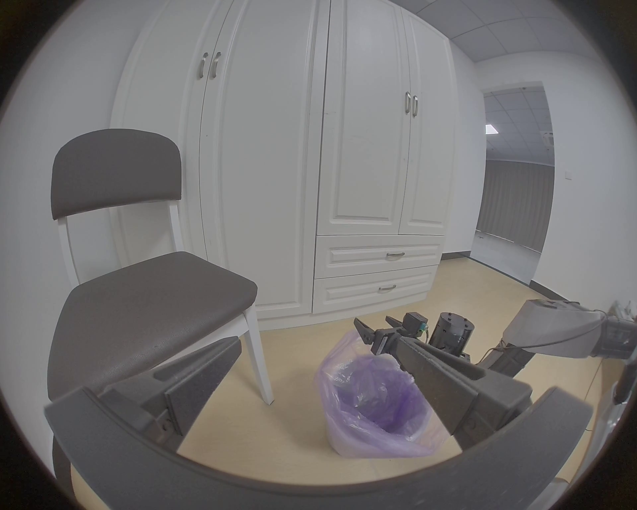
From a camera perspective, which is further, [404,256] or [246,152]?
[404,256]

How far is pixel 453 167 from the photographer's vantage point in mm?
723

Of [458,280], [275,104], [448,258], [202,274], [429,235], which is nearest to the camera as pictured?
[202,274]

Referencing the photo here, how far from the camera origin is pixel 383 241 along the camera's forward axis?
29.10 inches

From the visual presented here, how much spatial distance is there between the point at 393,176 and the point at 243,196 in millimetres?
586

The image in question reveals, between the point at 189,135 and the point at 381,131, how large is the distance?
2.241ft

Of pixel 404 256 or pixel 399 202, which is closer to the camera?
pixel 399 202

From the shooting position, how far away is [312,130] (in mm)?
501

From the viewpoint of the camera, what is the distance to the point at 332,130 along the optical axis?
1.693 feet

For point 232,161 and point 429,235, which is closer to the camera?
point 232,161

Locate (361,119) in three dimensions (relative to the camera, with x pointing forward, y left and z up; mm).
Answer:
(525, -160, 505)

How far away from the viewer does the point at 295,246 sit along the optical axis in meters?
0.630

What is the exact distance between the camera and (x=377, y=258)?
76.5 centimetres

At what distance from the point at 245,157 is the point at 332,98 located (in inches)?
14.57

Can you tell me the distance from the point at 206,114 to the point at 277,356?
89.7 cm

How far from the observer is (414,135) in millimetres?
602

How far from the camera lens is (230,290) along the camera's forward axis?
27.7 centimetres

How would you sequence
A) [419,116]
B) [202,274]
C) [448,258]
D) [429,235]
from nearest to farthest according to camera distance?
[202,274], [419,116], [429,235], [448,258]

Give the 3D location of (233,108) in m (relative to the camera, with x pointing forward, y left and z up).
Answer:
(0.401, 0.268, 0.464)

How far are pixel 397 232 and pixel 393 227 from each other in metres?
0.037

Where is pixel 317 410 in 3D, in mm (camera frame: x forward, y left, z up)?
(419, 4, -480)

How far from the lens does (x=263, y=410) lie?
0.400m

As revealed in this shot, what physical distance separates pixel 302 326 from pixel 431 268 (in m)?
0.816
